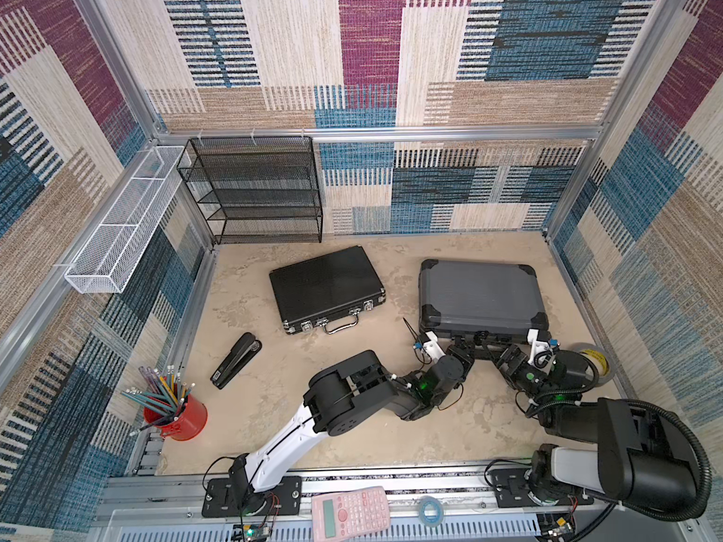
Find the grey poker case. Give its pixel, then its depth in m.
(499, 301), 0.938 m
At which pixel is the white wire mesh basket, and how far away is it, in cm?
(107, 260), 72.1 cm
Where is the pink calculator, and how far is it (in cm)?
(365, 513), 71.8 cm
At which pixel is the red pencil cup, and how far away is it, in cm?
(191, 416), 86.5 cm
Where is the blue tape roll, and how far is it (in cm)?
(430, 507), 73.9 cm
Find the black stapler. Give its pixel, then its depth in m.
(243, 352), 0.923 m
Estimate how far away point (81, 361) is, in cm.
71.2
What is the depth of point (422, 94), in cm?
89.3
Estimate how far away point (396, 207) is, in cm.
119.4
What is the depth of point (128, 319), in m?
0.851
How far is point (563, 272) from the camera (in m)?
1.185
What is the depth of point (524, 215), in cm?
122.0
